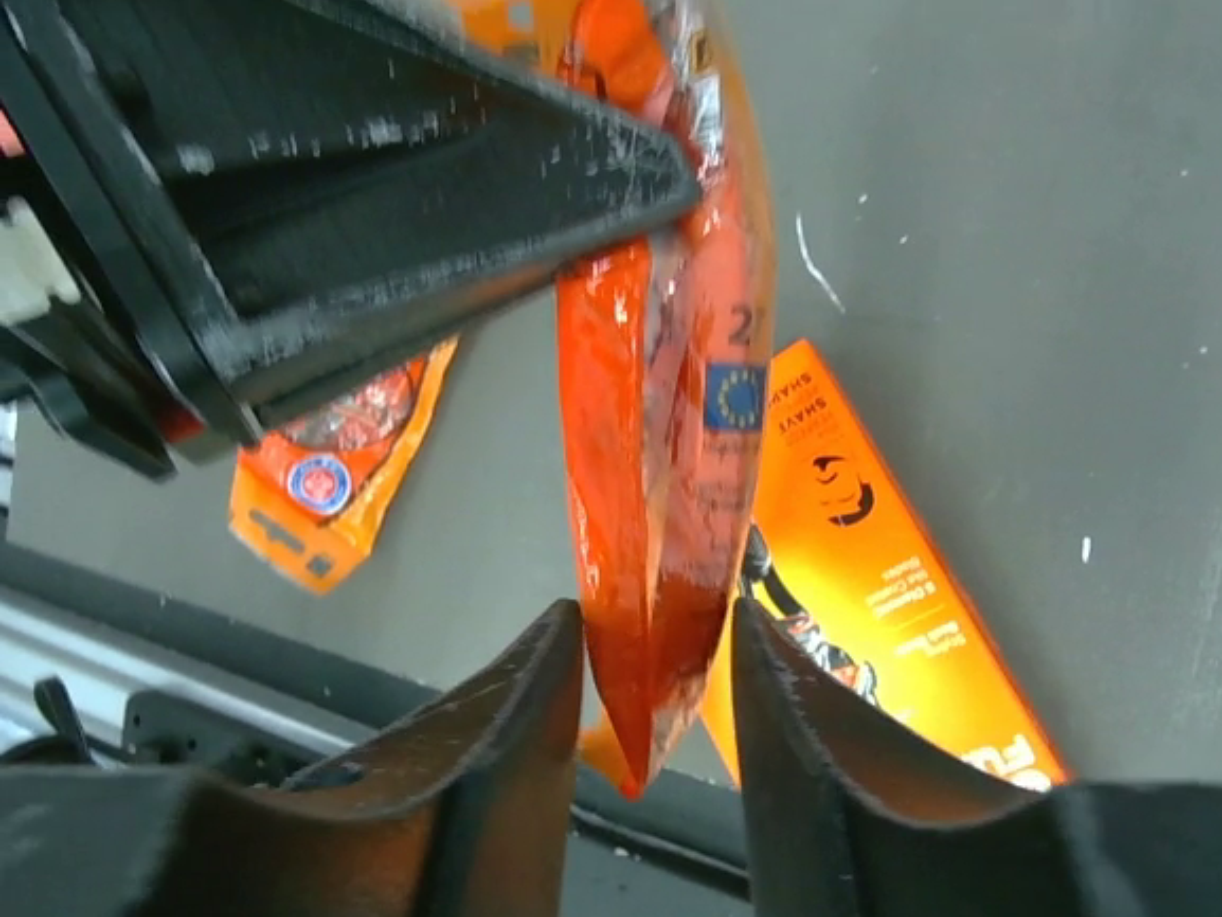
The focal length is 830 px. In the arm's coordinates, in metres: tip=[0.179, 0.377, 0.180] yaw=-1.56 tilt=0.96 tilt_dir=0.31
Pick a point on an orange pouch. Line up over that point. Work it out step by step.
Orange pouch: pixel (666, 318)
Where the gripper would land: (656, 617)
Gap right in the image: about 0.006 m
Gap up in the image: about 0.051 m
Image right, in the arm's axes = (cos(yaw), sin(yaw)) = (cos(-1.56), sin(-1.56)) = (0.011, -1.000)
Image up, in the arm's axes = (-sin(yaw), cos(yaw)) = (1.000, 0.011)
Move = gap right * image right + gap up * image up = 0.006 * (0.011, -1.000) + 0.051 * (1.000, 0.011) = (0.051, -0.005) m
Target = tip + move = (0.179, 0.377) + (0.051, -0.005) = (0.230, 0.372) m
Distance to move = sqrt(0.051^2 + (-0.005)^2) = 0.051 m
Already lined up (within 0.02 m)? 0.051 >= 0.02, so no
